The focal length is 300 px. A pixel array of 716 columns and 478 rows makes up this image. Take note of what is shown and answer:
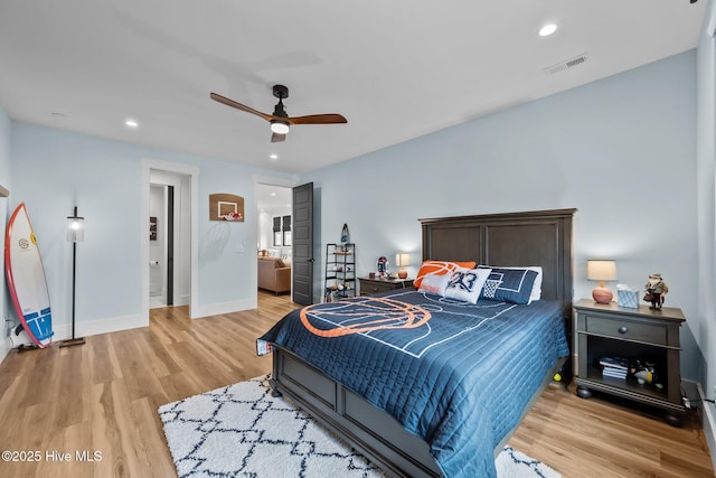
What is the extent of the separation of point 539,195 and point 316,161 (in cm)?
367

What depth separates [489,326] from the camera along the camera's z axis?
1.97 meters

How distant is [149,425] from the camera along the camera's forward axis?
2.08 meters

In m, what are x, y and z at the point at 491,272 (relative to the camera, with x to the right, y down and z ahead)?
(1.31, 0.33, 2.97)

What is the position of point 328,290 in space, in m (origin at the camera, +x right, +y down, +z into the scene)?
(-0.53, 0.93, 5.46)

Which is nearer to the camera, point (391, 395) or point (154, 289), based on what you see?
point (391, 395)

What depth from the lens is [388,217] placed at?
4.75 meters

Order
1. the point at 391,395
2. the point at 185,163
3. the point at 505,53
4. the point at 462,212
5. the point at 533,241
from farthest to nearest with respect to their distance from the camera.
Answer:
the point at 185,163, the point at 462,212, the point at 533,241, the point at 505,53, the point at 391,395

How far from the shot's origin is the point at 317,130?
397 cm

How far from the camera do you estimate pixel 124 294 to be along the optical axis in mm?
4387

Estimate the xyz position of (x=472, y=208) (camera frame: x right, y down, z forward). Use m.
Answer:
(1.40, -0.37, 3.70)

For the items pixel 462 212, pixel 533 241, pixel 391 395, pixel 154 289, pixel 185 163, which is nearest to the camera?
pixel 391 395

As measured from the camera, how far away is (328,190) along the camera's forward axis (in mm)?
5879

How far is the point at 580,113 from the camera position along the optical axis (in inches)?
114

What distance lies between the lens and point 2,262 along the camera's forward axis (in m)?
3.35

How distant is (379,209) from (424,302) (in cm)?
243

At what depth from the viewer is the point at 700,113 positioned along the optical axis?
2223 millimetres

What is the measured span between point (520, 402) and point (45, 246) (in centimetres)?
537

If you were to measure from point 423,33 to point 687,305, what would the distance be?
9.58ft

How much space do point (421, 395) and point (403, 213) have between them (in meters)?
3.33

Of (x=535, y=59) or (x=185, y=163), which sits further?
(x=185, y=163)

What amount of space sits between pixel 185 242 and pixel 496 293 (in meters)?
5.70

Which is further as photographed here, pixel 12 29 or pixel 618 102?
pixel 618 102
